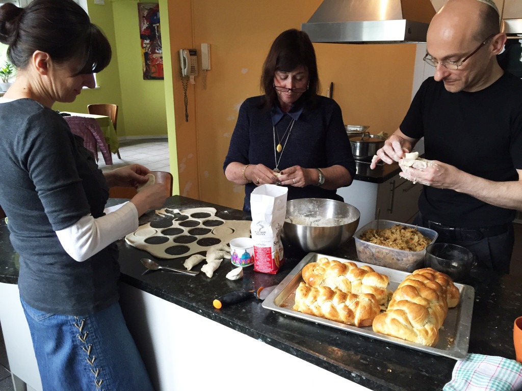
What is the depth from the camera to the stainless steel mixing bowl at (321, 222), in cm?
141.1
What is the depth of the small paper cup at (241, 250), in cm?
129.8
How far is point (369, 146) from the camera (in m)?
2.832
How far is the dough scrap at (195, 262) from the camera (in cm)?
134.2
